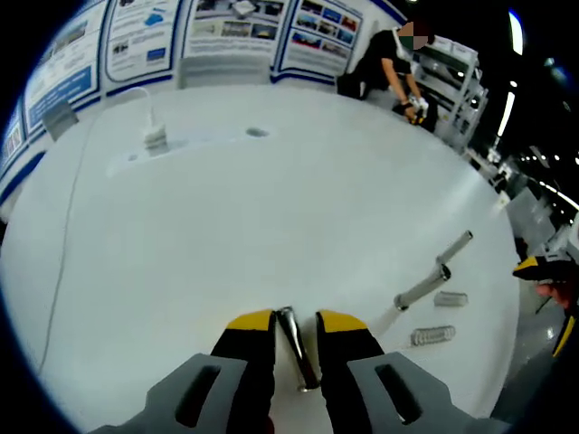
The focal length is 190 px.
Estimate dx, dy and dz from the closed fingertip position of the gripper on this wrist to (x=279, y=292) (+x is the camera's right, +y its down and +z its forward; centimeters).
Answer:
(-1.4, -0.6, 2.0)

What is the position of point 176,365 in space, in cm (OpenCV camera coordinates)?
(-7.6, 9.4, 8.1)

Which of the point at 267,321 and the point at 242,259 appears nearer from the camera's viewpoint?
the point at 267,321

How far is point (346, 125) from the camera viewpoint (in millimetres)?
468

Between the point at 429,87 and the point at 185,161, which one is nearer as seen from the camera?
the point at 185,161

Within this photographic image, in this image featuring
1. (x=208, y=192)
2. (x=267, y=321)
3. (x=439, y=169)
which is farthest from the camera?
(x=439, y=169)

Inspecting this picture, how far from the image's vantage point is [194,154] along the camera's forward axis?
232mm

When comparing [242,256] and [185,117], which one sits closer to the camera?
[242,256]

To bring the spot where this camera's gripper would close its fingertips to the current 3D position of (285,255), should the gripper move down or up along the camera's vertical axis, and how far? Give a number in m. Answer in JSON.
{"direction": "up", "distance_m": 0.030}

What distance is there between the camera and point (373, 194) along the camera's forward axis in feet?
0.819

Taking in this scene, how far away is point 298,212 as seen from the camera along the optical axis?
0.196 m

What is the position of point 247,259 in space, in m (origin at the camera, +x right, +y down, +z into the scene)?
(-0.036, 0.030, 0.149)

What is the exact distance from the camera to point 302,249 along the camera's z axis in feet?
0.545

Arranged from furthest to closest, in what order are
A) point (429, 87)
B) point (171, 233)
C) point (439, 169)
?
point (429, 87) > point (439, 169) > point (171, 233)

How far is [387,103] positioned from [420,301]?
1.585m

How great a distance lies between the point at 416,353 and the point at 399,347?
23 millimetres

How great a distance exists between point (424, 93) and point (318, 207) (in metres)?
2.367

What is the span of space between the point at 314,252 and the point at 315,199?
0.237 feet

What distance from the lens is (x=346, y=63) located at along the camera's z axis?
1.787 meters

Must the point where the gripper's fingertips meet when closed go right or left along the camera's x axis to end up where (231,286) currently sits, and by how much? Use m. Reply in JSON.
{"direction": "left", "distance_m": 0.049}

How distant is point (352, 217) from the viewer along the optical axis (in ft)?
0.684

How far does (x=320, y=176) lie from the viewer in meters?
0.250

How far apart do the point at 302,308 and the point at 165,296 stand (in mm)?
103

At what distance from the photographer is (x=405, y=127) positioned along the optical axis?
80.0cm

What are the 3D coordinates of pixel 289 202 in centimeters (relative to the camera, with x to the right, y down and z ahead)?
(-0.4, -2.1, 20.3)

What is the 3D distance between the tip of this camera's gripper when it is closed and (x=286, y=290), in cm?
2.5

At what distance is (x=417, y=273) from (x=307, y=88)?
2.418 m
